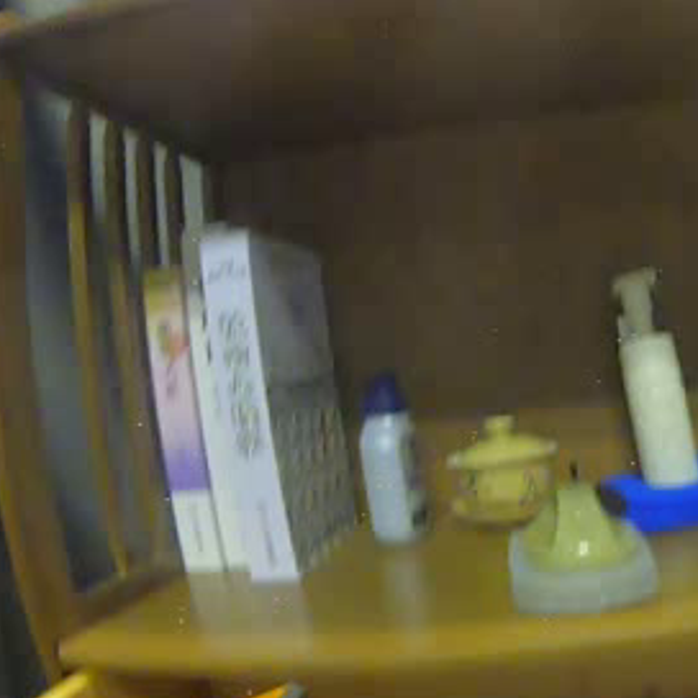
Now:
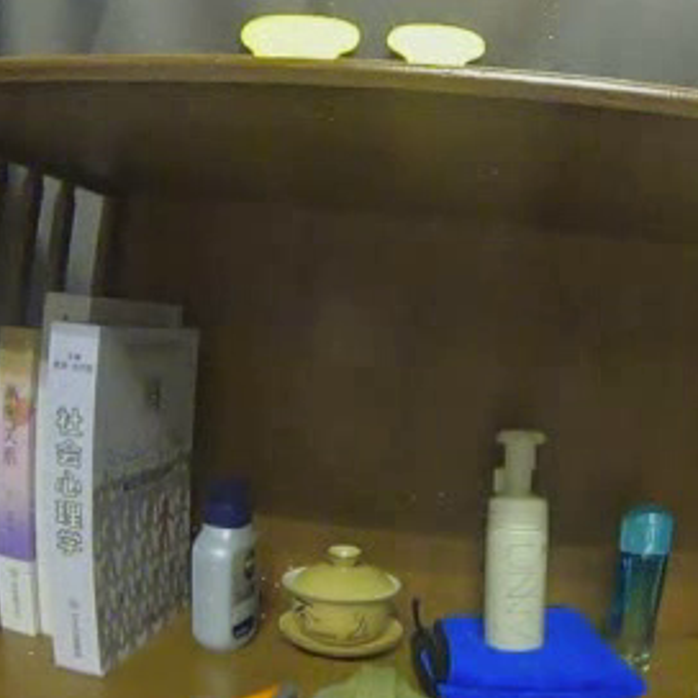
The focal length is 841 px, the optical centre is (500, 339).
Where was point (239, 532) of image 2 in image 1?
[399, 419]
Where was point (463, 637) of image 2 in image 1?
[626, 487]
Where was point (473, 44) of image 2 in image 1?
hidden
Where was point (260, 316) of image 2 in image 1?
[369, 238]
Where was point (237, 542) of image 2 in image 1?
[399, 430]
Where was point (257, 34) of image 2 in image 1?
hidden
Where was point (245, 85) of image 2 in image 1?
out of view
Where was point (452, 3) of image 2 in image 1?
out of view
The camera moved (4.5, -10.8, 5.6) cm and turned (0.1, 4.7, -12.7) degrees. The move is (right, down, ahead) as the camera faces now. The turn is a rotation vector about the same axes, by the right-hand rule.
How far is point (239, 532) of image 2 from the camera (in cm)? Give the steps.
Match in image 1: (399, 419)
Lens distortion: too large to triangulate
Depth ~ 52.3 cm
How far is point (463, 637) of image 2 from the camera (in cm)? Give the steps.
Match in image 1: (626, 487)
Lens distortion: too large to triangulate
Depth ~ 55.5 cm
